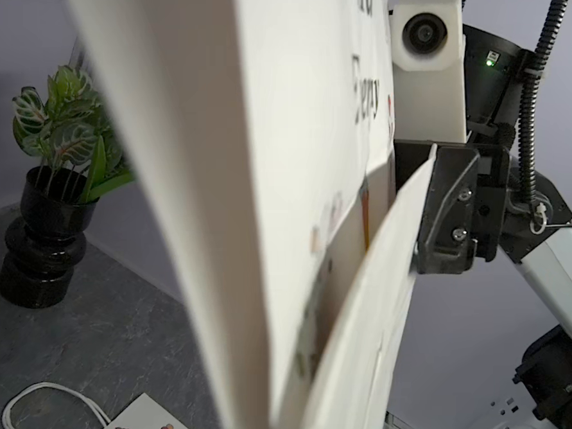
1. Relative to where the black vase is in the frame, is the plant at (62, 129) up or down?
up
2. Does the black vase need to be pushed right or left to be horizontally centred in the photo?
right
